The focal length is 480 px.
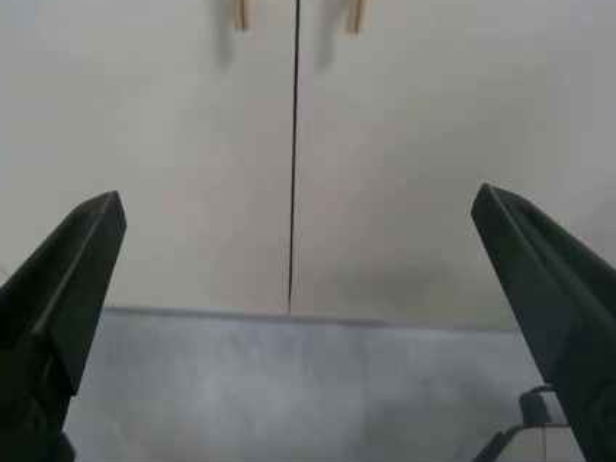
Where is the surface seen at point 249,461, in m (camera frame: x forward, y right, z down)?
(0.702, -0.088, 0.346)

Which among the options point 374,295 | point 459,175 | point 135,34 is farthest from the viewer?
point 374,295

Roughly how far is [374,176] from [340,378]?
0.42m

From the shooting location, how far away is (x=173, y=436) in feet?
2.34

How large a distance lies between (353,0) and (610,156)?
12.43 inches

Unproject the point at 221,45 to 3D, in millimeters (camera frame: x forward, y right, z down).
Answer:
(380, -71, -153)

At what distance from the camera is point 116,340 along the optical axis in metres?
0.81

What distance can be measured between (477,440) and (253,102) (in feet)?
2.05

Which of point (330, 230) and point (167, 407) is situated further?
point (167, 407)

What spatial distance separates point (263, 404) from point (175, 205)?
0.39 metres

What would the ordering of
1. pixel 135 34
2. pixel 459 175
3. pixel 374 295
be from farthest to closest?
1. pixel 374 295
2. pixel 459 175
3. pixel 135 34

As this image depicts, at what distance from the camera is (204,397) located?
758mm

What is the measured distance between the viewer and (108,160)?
0.47 m

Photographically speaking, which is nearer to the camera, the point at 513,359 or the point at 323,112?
the point at 323,112

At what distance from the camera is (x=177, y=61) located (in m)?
0.39

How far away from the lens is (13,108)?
16.55 inches

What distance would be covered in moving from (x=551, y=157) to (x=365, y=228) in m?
0.20

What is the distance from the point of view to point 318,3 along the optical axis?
1.165 feet

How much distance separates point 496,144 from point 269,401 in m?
0.52

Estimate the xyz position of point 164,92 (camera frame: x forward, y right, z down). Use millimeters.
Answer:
(412, -128, -125)

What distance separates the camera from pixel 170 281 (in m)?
0.65

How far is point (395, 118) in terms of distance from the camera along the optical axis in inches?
17.38
